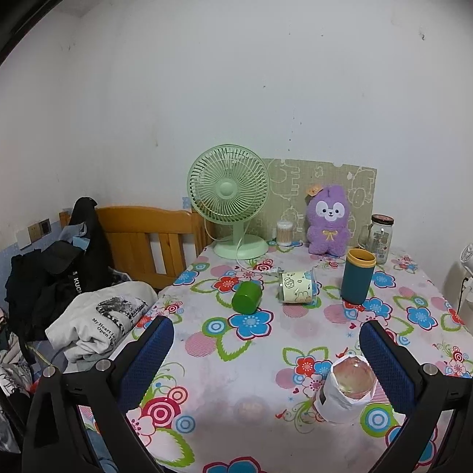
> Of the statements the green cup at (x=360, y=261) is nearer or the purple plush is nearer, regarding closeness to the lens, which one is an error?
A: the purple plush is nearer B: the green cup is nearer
A
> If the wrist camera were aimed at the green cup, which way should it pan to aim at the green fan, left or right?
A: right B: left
B
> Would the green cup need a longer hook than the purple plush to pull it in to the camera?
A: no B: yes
A
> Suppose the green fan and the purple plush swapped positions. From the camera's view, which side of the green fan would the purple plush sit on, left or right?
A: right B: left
B
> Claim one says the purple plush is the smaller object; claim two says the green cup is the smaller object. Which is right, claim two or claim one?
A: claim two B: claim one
A
